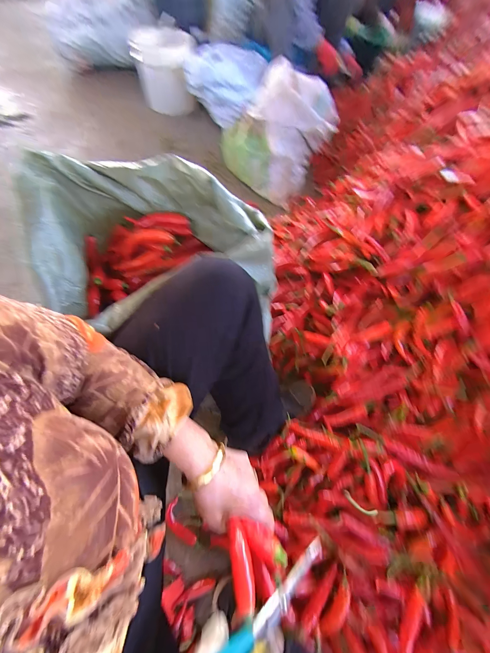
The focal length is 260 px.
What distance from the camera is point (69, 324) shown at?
27.0 centimetres

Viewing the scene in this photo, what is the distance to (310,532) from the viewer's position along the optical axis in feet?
1.553

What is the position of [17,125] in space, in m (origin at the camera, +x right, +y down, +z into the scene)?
(-1.085, -0.955, 1.215)

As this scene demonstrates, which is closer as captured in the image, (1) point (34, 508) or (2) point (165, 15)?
(1) point (34, 508)

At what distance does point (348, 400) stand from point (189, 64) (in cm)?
145.6

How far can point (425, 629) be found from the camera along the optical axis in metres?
0.414

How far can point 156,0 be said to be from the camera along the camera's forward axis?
43.00 inches

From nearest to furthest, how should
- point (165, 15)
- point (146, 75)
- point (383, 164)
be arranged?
1. point (383, 164)
2. point (165, 15)
3. point (146, 75)

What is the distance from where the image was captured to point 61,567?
0.150 meters

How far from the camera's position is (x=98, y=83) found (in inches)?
61.66

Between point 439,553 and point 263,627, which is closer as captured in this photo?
point 263,627

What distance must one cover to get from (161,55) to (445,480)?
5.636 feet

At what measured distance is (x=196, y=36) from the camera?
1179mm

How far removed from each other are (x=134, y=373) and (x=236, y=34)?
2.231m

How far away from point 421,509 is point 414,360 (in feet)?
0.896

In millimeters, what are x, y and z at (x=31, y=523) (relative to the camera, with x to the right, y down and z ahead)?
(-120, 111, 143)

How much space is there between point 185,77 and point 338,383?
1.422 meters

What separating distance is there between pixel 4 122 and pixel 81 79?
2.143ft

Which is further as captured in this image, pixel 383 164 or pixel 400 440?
pixel 383 164

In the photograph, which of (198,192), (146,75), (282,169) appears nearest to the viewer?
(198,192)

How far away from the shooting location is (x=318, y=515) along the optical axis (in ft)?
1.562

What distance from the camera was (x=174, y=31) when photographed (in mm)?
1216

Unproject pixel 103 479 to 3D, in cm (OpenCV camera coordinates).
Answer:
(-10.4, 11.3, 18.8)
